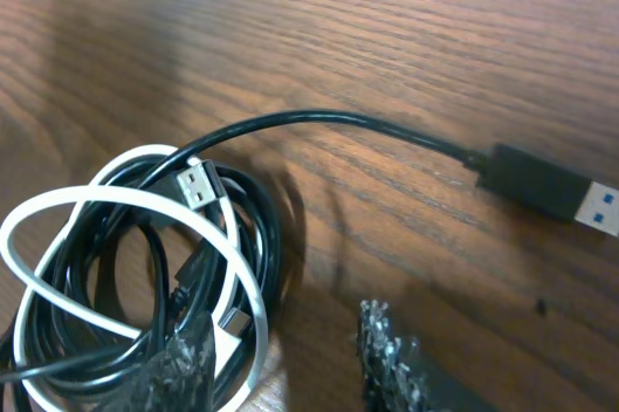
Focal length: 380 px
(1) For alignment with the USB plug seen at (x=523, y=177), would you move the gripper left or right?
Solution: right
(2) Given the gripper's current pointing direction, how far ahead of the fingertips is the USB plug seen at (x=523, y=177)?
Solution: 4.0 cm
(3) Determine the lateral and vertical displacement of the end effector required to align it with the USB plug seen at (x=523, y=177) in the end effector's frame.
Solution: 7.7 cm to the right and 3.1 cm up
